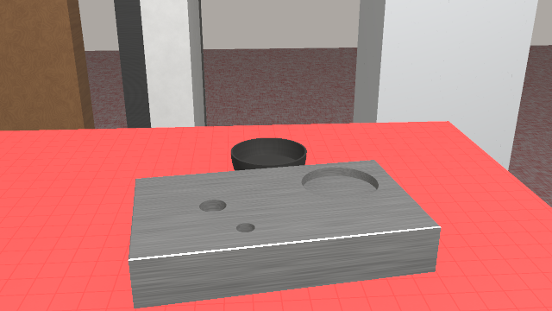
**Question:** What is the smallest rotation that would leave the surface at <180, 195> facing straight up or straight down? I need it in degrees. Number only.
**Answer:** 0

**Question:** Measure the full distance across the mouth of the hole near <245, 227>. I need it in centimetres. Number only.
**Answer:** 0.9

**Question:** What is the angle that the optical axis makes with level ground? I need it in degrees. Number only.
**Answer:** 22

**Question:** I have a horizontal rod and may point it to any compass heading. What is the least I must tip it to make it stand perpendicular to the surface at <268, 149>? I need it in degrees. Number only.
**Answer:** 11

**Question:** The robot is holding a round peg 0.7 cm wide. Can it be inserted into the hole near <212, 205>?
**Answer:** Yes

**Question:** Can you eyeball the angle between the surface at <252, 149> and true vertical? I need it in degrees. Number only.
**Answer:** 10

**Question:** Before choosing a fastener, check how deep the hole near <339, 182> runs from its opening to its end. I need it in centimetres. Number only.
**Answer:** 0.5

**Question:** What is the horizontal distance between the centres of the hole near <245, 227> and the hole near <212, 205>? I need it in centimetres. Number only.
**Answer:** 2.9

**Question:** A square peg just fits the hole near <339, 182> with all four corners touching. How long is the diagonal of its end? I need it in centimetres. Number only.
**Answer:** 4.4

